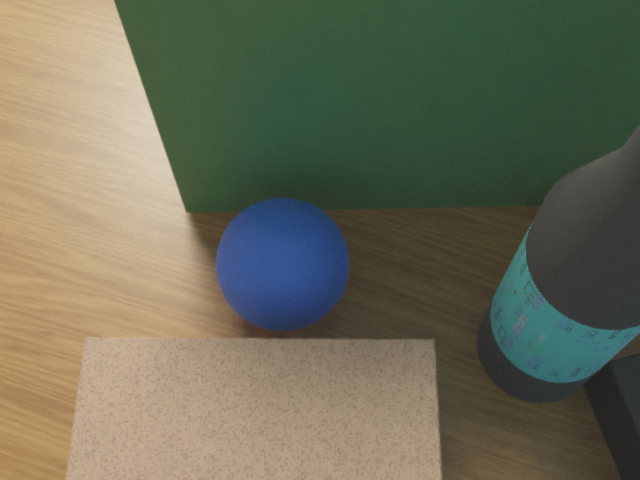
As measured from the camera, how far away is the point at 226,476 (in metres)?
0.34

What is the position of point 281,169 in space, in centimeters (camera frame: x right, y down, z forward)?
(-2.0, -3.6, 41.9)

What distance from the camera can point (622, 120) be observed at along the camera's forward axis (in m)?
0.38

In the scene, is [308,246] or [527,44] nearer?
[527,44]

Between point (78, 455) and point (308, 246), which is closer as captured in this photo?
point (78, 455)

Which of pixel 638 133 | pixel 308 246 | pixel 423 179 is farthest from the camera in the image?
pixel 423 179

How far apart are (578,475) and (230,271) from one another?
196mm

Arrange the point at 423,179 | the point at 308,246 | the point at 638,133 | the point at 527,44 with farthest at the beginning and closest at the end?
the point at 423,179 > the point at 308,246 > the point at 527,44 > the point at 638,133

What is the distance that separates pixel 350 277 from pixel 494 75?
14.3 centimetres

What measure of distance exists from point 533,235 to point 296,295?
119 millimetres

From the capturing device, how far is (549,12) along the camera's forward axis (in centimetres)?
31.4

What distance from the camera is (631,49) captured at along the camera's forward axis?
13.21 inches

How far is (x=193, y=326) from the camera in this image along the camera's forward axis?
43.2 centimetres

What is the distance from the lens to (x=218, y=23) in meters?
0.32

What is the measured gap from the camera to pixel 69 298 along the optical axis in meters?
0.44

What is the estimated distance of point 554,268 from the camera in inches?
11.64

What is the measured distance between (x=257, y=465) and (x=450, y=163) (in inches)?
7.06

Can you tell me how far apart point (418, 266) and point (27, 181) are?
0.23 meters

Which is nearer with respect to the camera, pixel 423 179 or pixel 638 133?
pixel 638 133

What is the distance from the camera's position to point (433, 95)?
36.2cm

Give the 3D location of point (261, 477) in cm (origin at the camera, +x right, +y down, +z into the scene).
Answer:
(-2.4, 9.7, 33.6)

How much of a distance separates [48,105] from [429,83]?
0.827 ft

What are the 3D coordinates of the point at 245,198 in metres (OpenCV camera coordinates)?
(-0.041, -0.023, 0.447)
